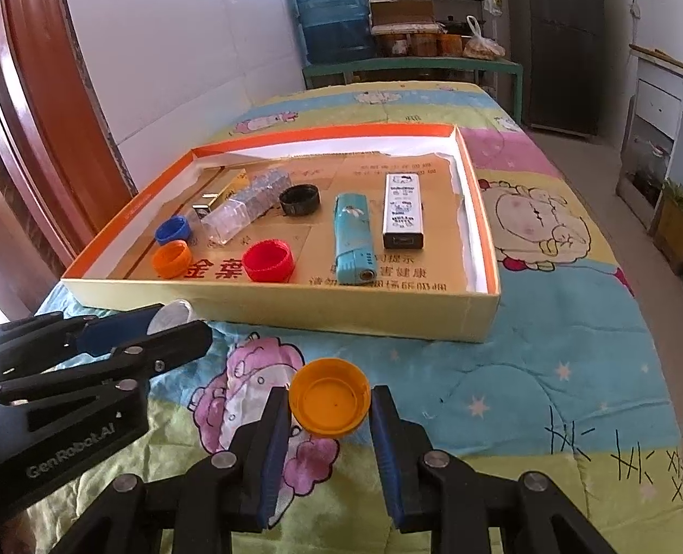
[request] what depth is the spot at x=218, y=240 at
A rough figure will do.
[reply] 24 cm
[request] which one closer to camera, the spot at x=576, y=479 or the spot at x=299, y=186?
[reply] The spot at x=576, y=479
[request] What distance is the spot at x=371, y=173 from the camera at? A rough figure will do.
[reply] 29 cm
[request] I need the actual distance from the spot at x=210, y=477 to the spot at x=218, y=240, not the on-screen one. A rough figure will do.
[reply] 20 cm
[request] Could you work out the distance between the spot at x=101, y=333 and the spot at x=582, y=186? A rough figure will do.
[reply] 175 cm
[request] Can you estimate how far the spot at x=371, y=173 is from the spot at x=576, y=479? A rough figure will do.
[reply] 27 cm
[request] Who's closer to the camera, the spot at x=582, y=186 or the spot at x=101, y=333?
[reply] The spot at x=101, y=333
